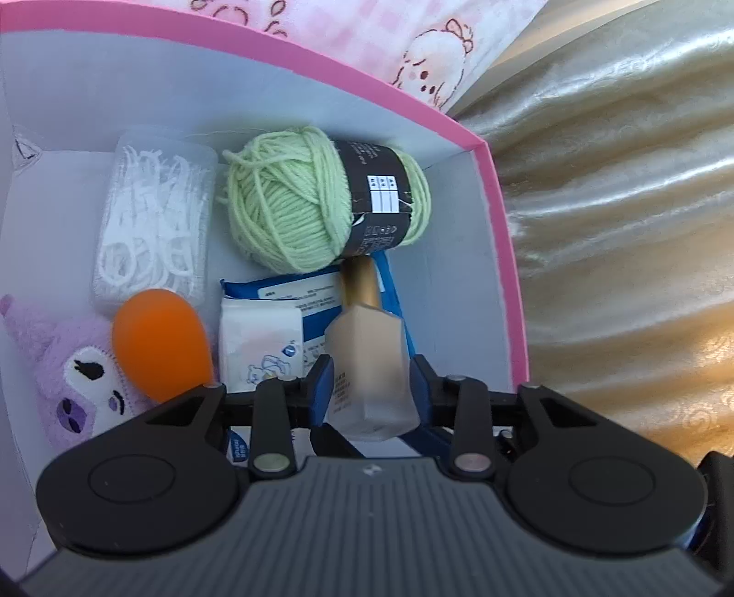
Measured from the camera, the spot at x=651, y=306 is 34.9 cm away.
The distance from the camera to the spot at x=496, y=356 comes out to 20.7 cm.
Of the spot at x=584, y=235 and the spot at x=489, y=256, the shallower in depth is the spot at x=489, y=256.
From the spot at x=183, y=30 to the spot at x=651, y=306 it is 53.6 cm.
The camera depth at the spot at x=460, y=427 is 7.3 cm.
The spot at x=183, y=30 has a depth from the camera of 8.5 cm.
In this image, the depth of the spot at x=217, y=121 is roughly 14.6 cm.
